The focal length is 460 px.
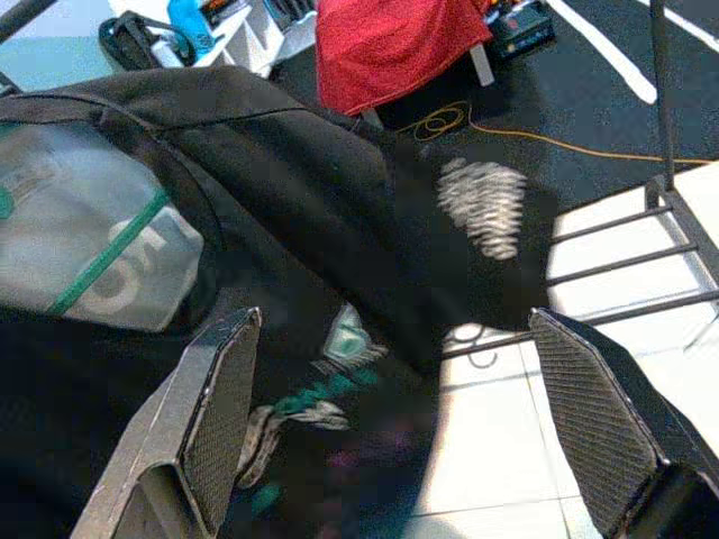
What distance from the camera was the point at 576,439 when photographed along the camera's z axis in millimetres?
91

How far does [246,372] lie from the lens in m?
0.10

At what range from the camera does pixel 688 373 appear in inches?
30.59

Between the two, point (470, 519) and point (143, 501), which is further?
point (470, 519)

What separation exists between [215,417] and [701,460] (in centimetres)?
7.6

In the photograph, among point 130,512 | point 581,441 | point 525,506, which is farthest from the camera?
point 525,506

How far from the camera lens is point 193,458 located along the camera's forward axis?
72 mm

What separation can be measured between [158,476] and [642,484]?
0.241ft

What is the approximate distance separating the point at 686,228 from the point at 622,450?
933 millimetres

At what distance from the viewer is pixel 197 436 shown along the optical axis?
0.07 meters

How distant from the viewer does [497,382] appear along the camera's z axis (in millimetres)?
907

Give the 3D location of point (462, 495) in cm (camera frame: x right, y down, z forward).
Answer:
(18.4, 41.9, 82.6)

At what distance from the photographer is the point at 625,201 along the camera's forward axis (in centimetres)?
105.9

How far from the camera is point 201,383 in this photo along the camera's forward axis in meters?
0.08

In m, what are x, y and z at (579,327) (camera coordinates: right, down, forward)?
(0.047, 0.013, 0.098)

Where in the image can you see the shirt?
(338, 224)

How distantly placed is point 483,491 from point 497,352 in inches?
10.44

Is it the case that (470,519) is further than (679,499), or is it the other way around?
(470,519)
